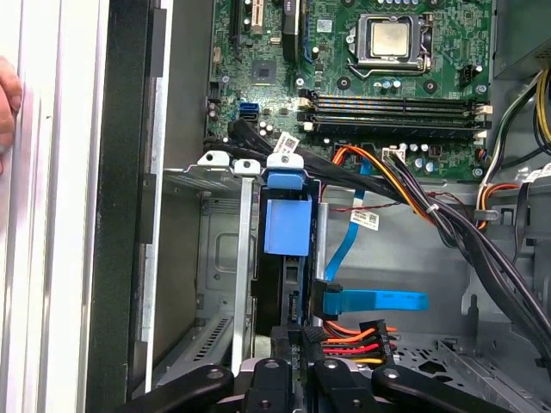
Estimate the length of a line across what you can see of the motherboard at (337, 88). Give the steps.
Real span ≈ 24.4 cm
Edges: (209, 87), (488, 90)
Apparent span = √((488 - 209)² + (90 - 87)²) = 279 px
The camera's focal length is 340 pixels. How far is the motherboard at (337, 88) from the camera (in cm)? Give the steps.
Depth = focal length · real span / apparent span = 340 · 24.4 / 279 = 29.7 cm
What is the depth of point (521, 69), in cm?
28.3
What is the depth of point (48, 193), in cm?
33.7
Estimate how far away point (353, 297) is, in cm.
13.3
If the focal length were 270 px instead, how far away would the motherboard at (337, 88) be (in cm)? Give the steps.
Depth = focal length · real span / apparent span = 270 · 24.4 / 279 = 23.6 cm
